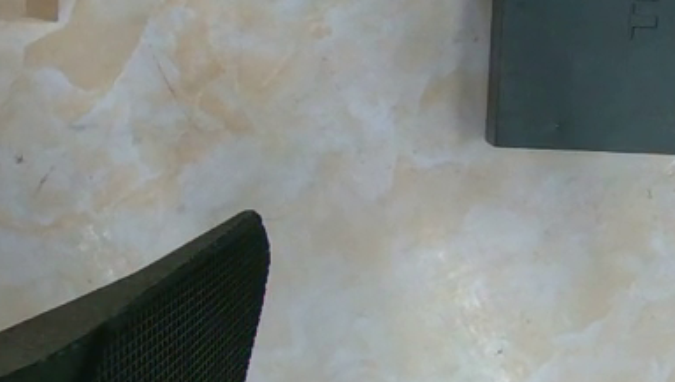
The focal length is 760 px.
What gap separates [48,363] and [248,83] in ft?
0.666

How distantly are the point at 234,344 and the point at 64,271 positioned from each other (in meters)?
0.175

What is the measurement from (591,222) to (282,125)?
12.1cm

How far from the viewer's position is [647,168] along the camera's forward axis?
277 mm

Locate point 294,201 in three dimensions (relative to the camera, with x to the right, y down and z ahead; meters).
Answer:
(-0.014, 0.003, 0.286)

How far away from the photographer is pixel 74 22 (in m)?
0.282

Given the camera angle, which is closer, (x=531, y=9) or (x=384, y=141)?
(x=531, y=9)

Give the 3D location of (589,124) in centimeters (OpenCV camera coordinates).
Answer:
(8.6, -2.3, 25.0)

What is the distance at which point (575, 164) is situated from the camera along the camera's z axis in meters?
0.278

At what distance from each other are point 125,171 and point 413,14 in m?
0.116

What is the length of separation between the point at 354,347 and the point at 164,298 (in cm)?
19.1

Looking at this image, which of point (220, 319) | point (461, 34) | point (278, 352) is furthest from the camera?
point (278, 352)

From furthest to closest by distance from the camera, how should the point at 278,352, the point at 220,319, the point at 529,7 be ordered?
1. the point at 278,352
2. the point at 529,7
3. the point at 220,319

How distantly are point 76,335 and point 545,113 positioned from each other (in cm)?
18.9

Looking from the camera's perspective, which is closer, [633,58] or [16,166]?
[633,58]

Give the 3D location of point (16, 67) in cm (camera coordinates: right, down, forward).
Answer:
(-10.8, -4.3, 28.5)

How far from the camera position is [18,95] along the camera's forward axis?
0.940 ft

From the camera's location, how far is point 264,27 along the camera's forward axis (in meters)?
0.278

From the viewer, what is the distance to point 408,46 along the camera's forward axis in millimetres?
276

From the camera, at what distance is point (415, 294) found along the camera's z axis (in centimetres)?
28.9

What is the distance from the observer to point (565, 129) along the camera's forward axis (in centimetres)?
25.1

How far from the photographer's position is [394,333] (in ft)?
0.956
